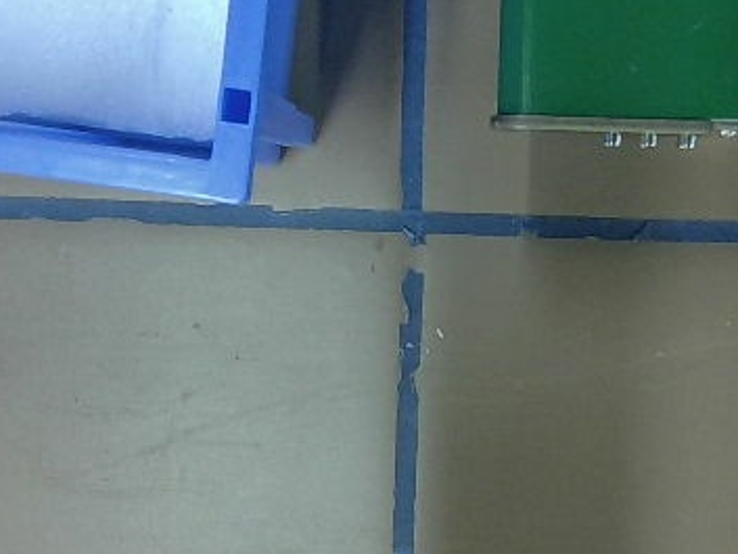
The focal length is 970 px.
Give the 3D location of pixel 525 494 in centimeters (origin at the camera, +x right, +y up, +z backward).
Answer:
(7.3, -10.2, -44.8)

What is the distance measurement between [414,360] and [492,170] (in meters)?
0.094

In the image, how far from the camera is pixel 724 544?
444 millimetres

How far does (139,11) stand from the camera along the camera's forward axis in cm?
40.8

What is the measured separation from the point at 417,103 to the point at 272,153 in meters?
0.068

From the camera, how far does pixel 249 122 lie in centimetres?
29.9

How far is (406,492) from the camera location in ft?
1.480

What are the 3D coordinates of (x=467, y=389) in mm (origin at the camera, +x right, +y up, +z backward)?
(45, -52, -445)

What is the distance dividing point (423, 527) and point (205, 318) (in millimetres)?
140

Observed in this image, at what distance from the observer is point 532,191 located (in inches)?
17.12

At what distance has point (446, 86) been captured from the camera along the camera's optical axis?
0.433 m

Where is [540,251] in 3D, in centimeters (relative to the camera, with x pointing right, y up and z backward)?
(7.8, 1.1, -43.7)

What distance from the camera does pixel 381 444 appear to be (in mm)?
450

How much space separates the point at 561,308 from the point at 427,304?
0.201 ft

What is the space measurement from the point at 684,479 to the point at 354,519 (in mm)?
156

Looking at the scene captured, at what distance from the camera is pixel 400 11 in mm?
431

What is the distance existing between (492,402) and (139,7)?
0.751ft

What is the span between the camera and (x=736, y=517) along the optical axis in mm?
442
